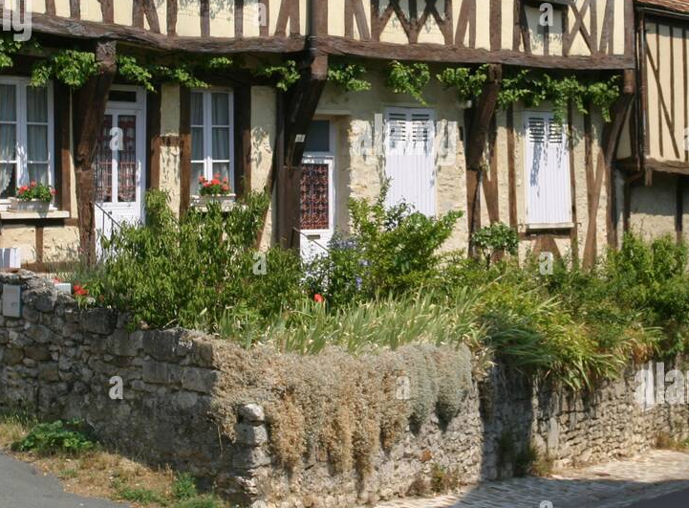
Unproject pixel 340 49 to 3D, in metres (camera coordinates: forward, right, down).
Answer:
(14.92, -0.05, -2.34)

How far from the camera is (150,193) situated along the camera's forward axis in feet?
37.1

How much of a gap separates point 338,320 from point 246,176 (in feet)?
13.0

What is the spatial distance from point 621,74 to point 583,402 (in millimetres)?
5585

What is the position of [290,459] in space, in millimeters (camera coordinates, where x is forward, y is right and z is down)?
(10078, -403, 1555)

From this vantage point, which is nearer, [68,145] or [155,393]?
[155,393]

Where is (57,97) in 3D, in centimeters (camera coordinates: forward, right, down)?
(1350, -293, -160)

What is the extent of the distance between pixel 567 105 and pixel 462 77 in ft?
7.77

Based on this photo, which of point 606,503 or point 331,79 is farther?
point 331,79

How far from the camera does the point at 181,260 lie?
412 inches

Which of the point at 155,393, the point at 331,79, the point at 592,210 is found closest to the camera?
the point at 155,393

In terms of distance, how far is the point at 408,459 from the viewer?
1151 cm

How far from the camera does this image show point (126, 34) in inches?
524

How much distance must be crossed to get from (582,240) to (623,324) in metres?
2.92

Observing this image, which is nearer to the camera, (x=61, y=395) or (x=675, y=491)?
(x=61, y=395)

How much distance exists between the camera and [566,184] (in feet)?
59.7

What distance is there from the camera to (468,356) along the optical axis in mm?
12191

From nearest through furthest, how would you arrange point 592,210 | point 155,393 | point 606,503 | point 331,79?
point 155,393
point 606,503
point 331,79
point 592,210

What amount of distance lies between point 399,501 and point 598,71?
8.75m

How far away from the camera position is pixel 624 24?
59.7ft

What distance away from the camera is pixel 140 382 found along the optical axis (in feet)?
34.3

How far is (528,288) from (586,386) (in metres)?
1.40

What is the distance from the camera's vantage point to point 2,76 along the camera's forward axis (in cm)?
1312
